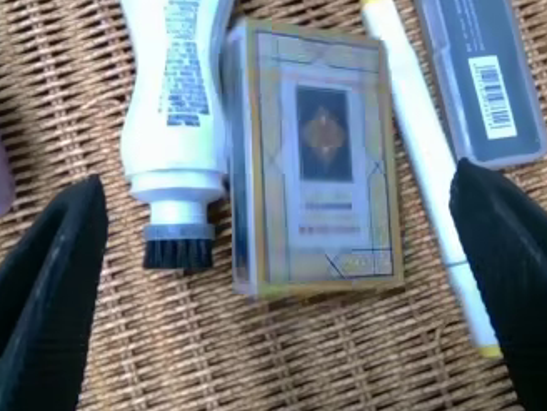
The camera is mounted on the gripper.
Q: Would you say the spot at 67,400 or the spot at 311,7 is farther from the camera?
A: the spot at 311,7
Q: Need depth of the spot at 307,306 from the camera.
A: ~22 centimeters
Q: What's the distance from my viewpoint to the spot at 442,124?
A: ~22 centimeters
Q: Straight-line distance, the spot at 311,7 to the spot at 307,306?
A: ~13 centimeters
Q: Let me know the depth of the spot at 337,254.
A: ~20 centimeters
